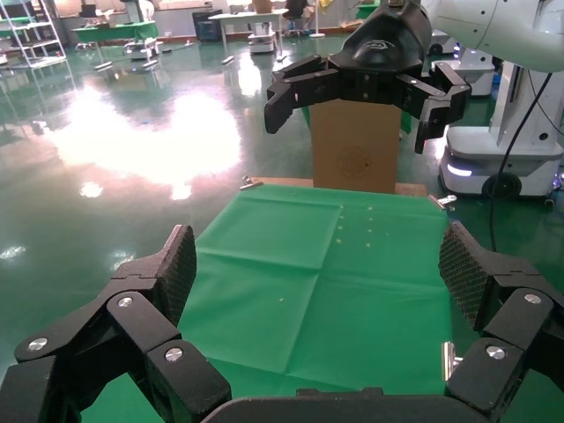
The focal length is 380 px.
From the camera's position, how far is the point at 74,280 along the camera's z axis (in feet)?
5.92

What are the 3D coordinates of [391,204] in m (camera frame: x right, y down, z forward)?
(0.286, -0.017, 0.990)

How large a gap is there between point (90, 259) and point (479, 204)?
1.99m

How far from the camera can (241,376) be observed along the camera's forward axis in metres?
0.60

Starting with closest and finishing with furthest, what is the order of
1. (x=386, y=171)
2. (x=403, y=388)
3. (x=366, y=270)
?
(x=403, y=388) < (x=366, y=270) < (x=386, y=171)

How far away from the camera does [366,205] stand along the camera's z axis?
992 mm

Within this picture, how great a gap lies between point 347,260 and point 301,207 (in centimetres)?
23.3

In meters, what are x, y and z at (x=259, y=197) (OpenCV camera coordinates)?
(-0.060, -0.037, 1.045)

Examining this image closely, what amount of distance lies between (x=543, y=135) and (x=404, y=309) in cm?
162.7

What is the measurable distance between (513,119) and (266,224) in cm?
156.1

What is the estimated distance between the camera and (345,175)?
1.68 metres

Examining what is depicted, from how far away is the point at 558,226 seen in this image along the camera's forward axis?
1795 mm

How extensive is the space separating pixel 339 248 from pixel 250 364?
337 millimetres

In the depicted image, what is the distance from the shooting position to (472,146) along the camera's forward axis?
1.99 metres

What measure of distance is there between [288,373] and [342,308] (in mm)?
164

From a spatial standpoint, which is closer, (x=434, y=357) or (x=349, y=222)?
(x=434, y=357)

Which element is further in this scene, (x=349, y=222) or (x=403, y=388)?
(x=349, y=222)

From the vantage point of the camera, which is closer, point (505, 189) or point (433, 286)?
point (433, 286)

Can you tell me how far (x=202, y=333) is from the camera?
670mm

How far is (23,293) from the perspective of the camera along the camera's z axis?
68.68 inches

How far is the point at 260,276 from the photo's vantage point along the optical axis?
0.79 meters

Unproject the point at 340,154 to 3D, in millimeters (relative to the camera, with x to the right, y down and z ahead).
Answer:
(250, -241, 1630)

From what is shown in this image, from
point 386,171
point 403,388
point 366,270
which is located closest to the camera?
point 403,388
